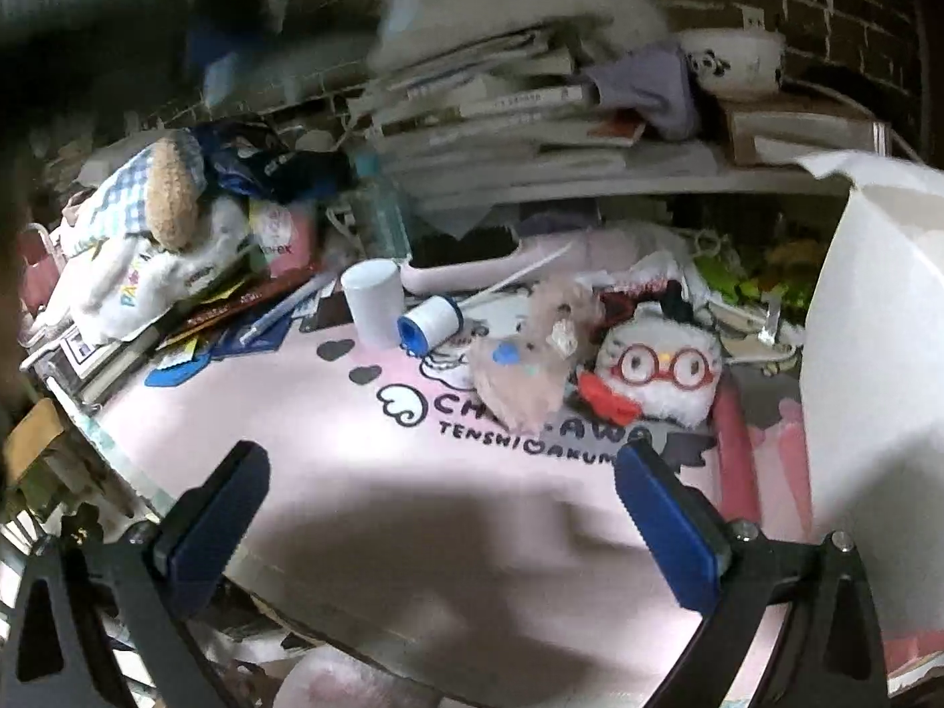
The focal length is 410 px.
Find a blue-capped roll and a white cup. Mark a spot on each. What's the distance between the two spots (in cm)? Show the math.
Blue-capped roll: at (432, 325), depth ≈ 26.3 cm
White cup: at (372, 298), depth ≈ 26.5 cm
Offset in the image plane ≈ 4.3 cm
Depth offset = 26.5 - 26.3 = 0.2 cm
Total distance = √(offset in the image plane² + depth offset²) = √(4.3² + 0.2²) = 4.3 cm
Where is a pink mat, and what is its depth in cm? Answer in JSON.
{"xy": [312, 439], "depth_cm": 22.6}
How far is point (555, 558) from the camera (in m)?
0.146
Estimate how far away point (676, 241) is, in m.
0.306
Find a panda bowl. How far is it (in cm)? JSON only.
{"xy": [733, 57], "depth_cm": 21.7}
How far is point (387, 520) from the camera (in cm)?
17.6
